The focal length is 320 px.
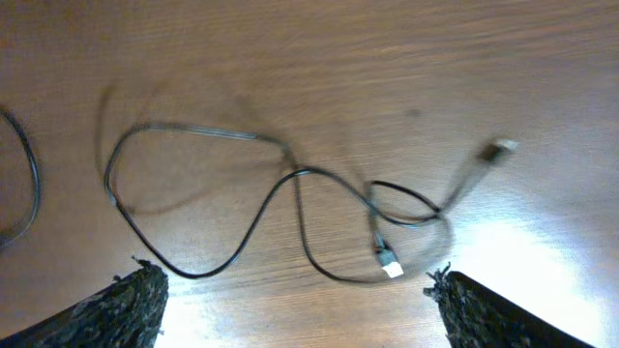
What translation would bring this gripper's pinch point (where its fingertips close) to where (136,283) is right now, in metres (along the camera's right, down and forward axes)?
(-0.043, -0.006, -0.016)

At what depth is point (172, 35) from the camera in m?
0.212

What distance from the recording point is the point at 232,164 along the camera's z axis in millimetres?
242

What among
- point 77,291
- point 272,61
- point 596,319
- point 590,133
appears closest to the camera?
point 272,61

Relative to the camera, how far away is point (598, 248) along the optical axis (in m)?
0.273

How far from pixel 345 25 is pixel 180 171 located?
0.162m

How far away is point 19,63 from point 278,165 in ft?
0.630

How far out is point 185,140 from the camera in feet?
0.772

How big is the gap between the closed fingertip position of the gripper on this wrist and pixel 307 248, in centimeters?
17.5

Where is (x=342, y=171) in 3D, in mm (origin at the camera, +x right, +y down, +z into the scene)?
(25, -2, 246)

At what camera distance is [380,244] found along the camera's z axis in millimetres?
267

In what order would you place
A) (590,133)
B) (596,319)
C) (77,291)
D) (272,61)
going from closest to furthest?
(272,61) → (590,133) → (77,291) → (596,319)

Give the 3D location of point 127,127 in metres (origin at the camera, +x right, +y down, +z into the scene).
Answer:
(-0.136, -0.035, 0.231)

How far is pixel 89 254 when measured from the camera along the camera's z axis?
0.266m

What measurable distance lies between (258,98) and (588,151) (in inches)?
10.15

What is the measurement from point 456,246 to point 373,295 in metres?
0.084

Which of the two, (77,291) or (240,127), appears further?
(77,291)

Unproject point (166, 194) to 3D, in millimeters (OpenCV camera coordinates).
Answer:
(-115, 16, 249)

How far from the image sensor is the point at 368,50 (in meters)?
0.217

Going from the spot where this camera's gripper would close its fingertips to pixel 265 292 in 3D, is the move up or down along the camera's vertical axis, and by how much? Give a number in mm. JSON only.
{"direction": "down", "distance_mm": 72}

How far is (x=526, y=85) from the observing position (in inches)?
8.89

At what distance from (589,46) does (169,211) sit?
13.13 inches

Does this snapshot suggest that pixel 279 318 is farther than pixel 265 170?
Yes

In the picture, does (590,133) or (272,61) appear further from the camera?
(590,133)

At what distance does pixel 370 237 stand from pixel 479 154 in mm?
108

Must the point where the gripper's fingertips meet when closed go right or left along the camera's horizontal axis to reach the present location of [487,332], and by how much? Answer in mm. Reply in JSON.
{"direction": "right", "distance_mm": 44}

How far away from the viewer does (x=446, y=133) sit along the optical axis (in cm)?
23.7
